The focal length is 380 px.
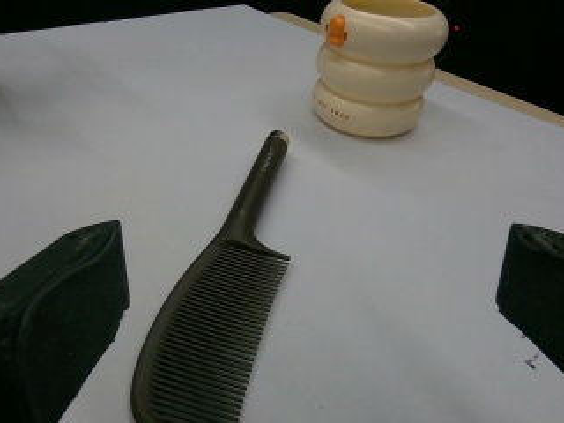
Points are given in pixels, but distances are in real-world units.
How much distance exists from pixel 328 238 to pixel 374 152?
115mm

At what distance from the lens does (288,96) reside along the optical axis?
398 millimetres

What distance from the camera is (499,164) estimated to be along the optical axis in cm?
32.1

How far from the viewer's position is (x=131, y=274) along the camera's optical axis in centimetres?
21.2

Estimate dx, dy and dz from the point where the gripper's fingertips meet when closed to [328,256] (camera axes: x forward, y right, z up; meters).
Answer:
(0.120, 0.020, -0.021)

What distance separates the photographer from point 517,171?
315 mm

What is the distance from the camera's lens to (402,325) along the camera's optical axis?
0.199m

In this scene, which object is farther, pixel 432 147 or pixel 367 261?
pixel 432 147

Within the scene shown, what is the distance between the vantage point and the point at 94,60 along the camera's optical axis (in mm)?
439

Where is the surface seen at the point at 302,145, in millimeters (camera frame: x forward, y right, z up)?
(325, 17, 56)

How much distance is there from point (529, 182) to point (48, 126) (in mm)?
401

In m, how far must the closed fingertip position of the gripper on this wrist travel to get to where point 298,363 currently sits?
0.094

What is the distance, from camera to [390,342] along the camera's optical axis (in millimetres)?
191

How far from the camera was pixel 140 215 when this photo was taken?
0.248 metres

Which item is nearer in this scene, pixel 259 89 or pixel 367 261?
pixel 367 261

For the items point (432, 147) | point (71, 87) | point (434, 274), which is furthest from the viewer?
point (71, 87)

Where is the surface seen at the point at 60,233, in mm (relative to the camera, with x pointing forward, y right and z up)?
(233, -135, -13)

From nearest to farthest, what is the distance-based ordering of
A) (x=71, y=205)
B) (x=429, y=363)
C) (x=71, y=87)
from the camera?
(x=429, y=363)
(x=71, y=205)
(x=71, y=87)

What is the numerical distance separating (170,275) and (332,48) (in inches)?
8.59

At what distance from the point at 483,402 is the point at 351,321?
0.067 metres

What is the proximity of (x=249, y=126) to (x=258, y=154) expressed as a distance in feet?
0.237

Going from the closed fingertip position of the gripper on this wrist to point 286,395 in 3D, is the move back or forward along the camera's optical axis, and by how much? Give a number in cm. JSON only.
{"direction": "forward", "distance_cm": 5.6}

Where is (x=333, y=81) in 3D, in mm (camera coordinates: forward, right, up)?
(319, 43, 108)

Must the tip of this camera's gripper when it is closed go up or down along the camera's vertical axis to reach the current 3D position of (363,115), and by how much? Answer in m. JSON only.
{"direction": "up", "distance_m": 0.086}

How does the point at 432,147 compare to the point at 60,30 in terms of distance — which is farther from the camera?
the point at 60,30

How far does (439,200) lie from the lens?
0.920 ft
